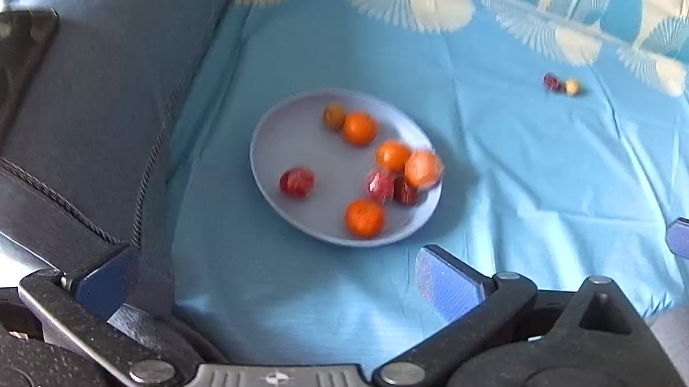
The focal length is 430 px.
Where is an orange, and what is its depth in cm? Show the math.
Position in the image: (364, 216)
Endpoints: (344, 218), (384, 218)
Size in the image = 384 − 344 = 40 px
Real size ≈ 3.6 cm
Depth = focal length × real size ÷ size in the image = 430 × 3.6 ÷ 40 = 38.7 cm
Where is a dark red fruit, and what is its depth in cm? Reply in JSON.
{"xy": [297, 182], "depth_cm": 39.1}
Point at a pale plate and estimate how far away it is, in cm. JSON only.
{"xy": [291, 135], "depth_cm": 44.7}
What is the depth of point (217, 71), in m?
0.52
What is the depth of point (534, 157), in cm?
47.1
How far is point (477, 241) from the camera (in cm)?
38.6
